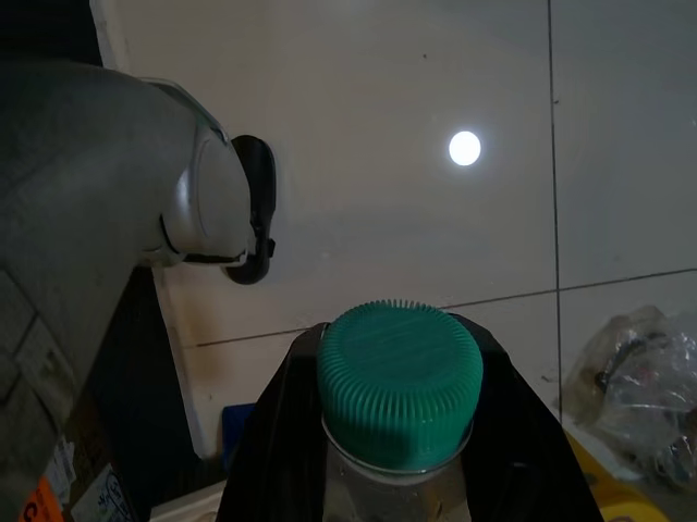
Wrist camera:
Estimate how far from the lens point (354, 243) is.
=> ~62.8 cm
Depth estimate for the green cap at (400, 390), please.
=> ~6.5 cm
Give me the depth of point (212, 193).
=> ~25.5 cm
